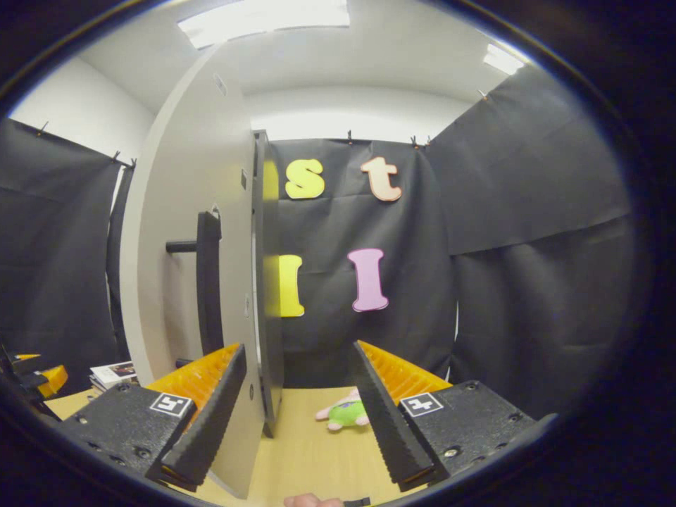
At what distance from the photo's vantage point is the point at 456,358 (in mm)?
918

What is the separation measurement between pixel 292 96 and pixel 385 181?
1.108 m

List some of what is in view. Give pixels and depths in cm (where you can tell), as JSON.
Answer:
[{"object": "dark bar handle", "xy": [207, 282]}, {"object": "pink-and-green plush toy", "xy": [345, 412], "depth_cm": 54.2}]

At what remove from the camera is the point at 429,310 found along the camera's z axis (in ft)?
3.214

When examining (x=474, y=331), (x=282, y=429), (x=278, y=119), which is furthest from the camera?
(x=278, y=119)

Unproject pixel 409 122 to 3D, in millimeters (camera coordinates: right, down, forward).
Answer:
(519, -970, 1208)

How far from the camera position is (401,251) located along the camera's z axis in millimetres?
1020

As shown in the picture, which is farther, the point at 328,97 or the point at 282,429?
the point at 328,97

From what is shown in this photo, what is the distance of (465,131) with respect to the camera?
0.793 metres

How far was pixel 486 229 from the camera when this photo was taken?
79.2 centimetres

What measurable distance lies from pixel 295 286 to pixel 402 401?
2.995 ft

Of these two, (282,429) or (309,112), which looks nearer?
(282,429)

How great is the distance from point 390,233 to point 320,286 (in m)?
0.425

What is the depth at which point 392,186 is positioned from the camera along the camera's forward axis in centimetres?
107.7

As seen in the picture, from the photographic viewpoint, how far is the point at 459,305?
3.133 ft

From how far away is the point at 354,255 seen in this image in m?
1.007

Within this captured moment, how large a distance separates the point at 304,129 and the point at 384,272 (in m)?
1.060

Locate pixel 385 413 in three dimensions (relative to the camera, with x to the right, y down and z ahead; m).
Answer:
(0.026, 0.079, 0.075)
